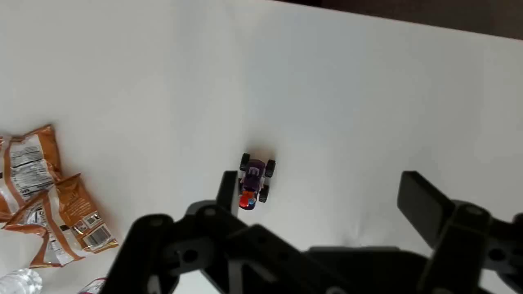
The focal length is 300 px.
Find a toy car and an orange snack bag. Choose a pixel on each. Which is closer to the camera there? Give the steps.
Toy car: pixel (253, 183), depth ≈ 42.4 cm
Orange snack bag: pixel (59, 215), depth ≈ 47.7 cm
Comparison: 42.4 < 47.7
Closer: toy car
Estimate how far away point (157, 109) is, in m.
0.485
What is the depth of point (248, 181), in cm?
42.4
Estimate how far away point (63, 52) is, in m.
0.496
